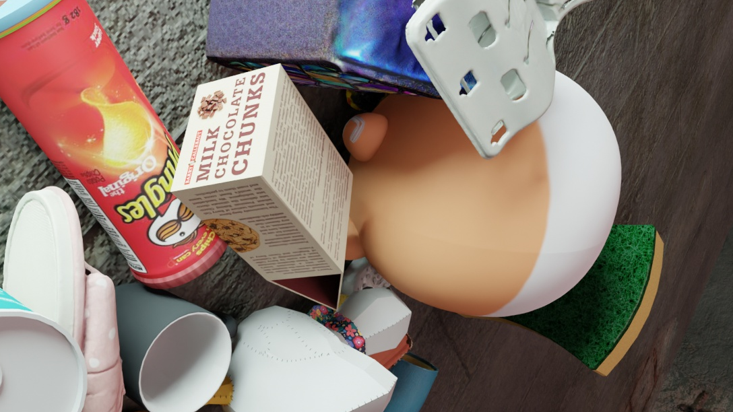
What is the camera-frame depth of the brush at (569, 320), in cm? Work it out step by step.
Opposite edges: (514, 324), (652, 225)
Physical size across the view ≈ 23.7 cm
Apparent size = √((652 - 514)² + (324 - 225)²) = 170 px
Focal length ≈ 620 px
Depth = focal length · physical size / apparent size = 620 · 23.7 / 170 = 86.4 cm
